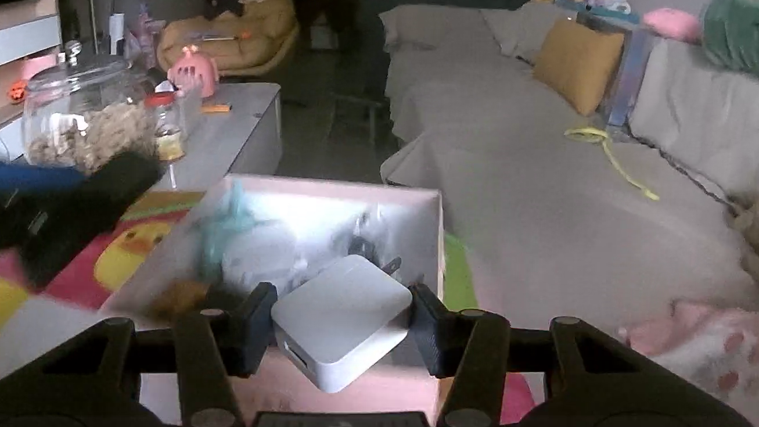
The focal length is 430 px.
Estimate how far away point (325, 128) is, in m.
2.13
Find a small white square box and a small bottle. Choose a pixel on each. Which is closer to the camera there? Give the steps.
Small white square box: at (339, 323), depth ≈ 12.4 cm
Small bottle: at (168, 132), depth ≈ 87.6 cm
Compare the depths: 12.4 < 87.6
Closer: small white square box
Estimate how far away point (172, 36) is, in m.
2.06
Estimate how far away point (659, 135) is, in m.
0.84
